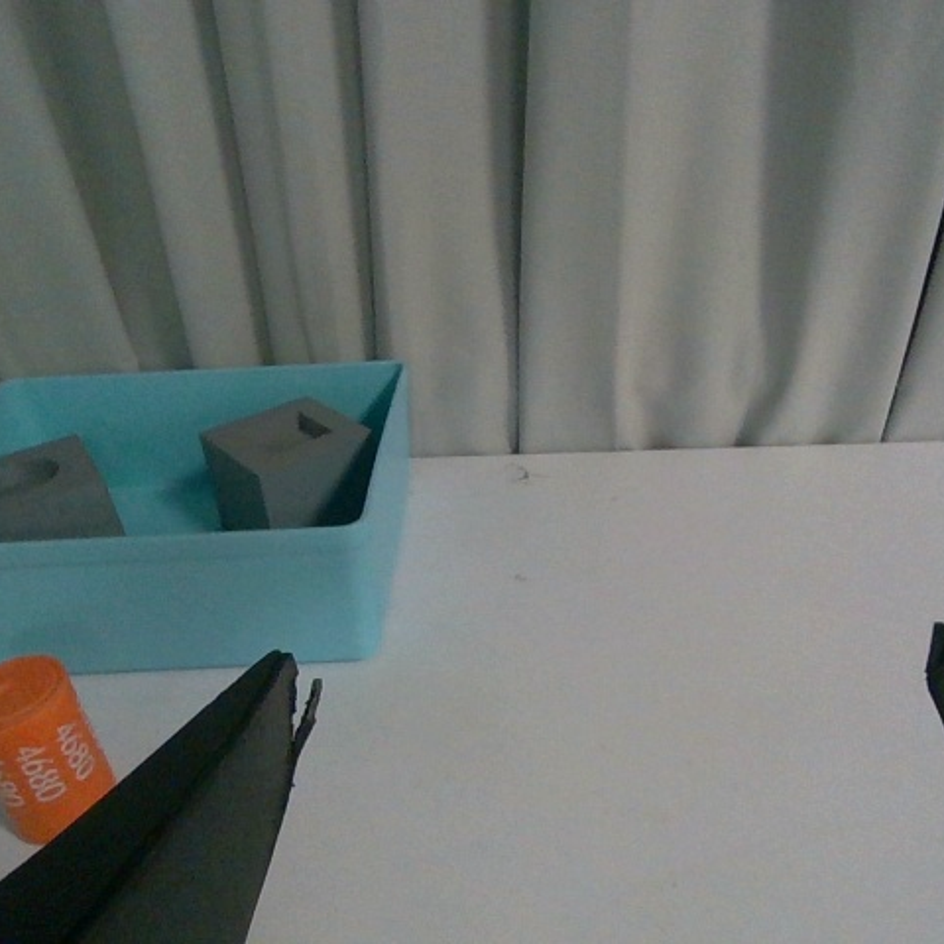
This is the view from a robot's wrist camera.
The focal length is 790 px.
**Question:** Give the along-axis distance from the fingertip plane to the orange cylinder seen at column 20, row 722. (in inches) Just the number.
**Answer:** 6.7

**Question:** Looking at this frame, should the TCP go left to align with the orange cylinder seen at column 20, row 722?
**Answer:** yep

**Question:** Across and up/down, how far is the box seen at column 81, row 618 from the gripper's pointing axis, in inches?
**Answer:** left: 10.4 and down: 8.9

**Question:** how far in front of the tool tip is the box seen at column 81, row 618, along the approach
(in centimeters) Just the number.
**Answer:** 27.5

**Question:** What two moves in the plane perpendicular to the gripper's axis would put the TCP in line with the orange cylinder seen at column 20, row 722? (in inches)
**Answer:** left: 9.2 and down: 7.8

